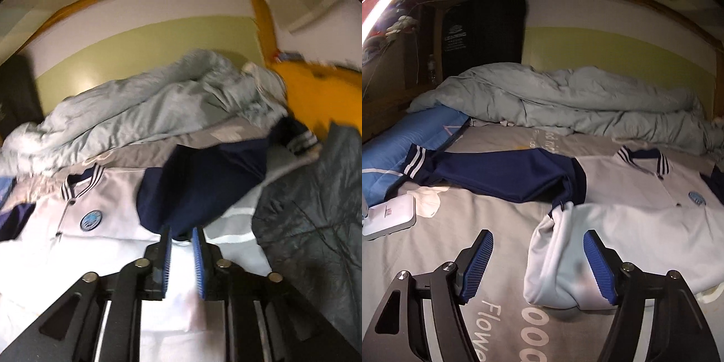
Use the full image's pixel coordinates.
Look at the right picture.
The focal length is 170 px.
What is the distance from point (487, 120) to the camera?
68.9cm

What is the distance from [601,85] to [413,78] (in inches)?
40.08

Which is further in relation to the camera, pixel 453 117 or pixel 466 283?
pixel 453 117

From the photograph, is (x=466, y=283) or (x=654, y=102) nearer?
(x=466, y=283)

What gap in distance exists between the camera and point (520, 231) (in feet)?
0.79

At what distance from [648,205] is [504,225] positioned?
0.28 m

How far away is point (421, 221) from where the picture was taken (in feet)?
0.77

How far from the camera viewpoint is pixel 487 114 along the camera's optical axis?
0.66 metres

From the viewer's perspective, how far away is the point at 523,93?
1.966 feet

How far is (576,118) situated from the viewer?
23.34 inches

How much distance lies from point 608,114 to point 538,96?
0.27 m

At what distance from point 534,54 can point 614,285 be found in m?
1.08

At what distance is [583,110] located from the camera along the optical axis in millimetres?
598

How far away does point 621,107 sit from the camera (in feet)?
1.87

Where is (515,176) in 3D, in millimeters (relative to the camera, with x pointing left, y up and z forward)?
(55, 9, 342)

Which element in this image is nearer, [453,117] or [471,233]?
[471,233]

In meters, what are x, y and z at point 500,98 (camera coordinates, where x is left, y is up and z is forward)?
(0.173, 0.338, 0.626)
